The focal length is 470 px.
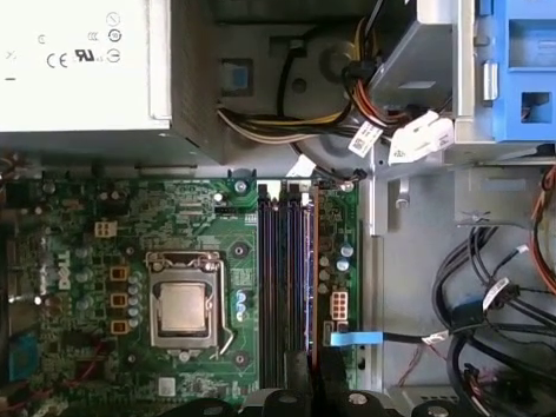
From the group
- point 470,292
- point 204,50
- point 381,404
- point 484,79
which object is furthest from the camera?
point 470,292

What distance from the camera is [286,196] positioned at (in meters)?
0.31

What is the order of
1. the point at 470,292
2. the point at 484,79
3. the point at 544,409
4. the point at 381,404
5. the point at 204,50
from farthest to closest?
the point at 470,292 > the point at 544,409 > the point at 204,50 > the point at 484,79 > the point at 381,404

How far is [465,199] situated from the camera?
275mm

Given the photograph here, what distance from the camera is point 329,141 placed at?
0.33 m

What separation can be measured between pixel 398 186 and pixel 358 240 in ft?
0.16

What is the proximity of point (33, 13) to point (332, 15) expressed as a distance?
7.64 inches

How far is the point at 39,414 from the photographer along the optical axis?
1.039ft

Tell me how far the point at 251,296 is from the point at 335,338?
0.209 ft

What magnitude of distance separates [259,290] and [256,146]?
3.92 inches

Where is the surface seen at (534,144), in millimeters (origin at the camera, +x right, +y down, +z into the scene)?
(93, -23, 169)

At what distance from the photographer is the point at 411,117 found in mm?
301

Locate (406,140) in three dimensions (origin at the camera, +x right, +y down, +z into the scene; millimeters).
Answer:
(58, -30, 210)

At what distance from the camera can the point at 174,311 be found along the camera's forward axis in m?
0.31

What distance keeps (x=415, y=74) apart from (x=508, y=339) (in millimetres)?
203

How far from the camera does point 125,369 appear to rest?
320 mm

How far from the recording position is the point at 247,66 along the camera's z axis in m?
0.33

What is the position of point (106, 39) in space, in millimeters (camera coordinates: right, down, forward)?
(-65, -64, 176)

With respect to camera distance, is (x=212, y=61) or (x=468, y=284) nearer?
(x=212, y=61)

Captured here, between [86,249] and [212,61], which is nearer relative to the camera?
[212,61]

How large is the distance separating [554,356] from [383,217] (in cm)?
15.8

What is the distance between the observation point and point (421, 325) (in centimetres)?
33.4

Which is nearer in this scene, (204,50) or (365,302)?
(204,50)
